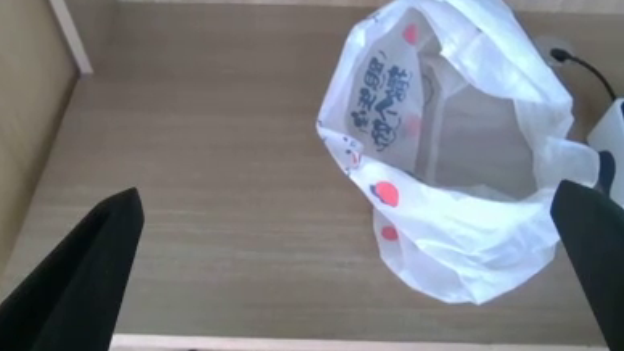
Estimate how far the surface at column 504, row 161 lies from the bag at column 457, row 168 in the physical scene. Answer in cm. About 5.1 cm.
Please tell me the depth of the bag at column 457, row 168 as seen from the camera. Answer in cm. I'd say 56.2 cm.
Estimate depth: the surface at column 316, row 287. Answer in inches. Estimated at 18.7 in.
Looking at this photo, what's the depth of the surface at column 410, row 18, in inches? Its depth is about 21.6 in.
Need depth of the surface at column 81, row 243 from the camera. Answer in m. The surface at column 81, row 243 sits about 0.098 m away.
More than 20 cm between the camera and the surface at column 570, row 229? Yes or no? No.
